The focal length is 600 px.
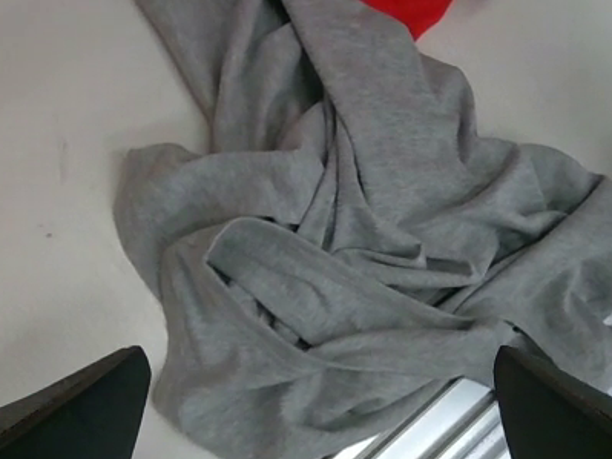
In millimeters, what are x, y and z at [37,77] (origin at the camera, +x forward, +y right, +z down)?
(348, -149, -84)

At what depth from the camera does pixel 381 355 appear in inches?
13.51

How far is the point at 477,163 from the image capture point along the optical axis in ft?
1.29

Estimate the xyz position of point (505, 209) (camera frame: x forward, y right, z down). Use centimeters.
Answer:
(38.0, 12.7, -1.2)

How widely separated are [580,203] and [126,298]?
30.2cm

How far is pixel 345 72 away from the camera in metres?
0.36

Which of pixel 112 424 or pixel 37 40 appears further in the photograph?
pixel 37 40

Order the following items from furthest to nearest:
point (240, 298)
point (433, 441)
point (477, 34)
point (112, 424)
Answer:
point (477, 34) → point (433, 441) → point (240, 298) → point (112, 424)

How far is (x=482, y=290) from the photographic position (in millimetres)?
375

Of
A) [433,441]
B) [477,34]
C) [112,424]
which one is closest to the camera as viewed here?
[112,424]

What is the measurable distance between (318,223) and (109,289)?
0.12 m

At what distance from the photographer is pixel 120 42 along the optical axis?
36.4 cm

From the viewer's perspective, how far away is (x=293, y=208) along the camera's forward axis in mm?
331

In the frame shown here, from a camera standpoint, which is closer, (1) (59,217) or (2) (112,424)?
(2) (112,424)

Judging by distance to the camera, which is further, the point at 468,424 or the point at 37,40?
the point at 468,424

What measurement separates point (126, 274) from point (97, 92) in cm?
10.5

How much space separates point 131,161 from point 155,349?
0.11 m

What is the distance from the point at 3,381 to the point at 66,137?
0.14m

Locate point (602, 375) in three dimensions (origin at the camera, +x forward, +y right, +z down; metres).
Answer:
(0.387, 0.198, 0.097)

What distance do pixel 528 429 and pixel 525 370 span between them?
1.2 centimetres

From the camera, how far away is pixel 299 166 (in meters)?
0.33

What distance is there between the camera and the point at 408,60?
0.39 meters

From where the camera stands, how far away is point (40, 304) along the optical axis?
33.1cm
